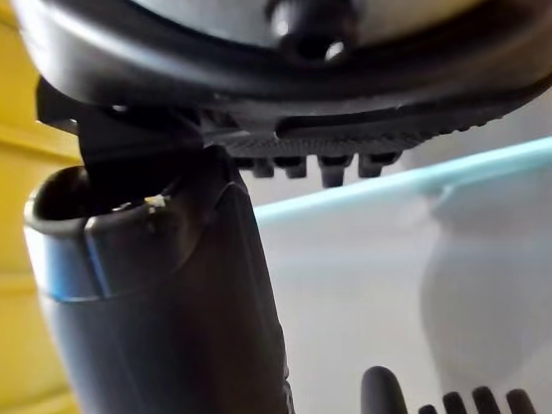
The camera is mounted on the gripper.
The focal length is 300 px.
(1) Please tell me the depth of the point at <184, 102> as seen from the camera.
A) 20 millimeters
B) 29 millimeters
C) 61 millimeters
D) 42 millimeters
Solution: C)
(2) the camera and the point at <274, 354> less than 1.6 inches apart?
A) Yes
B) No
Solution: B)
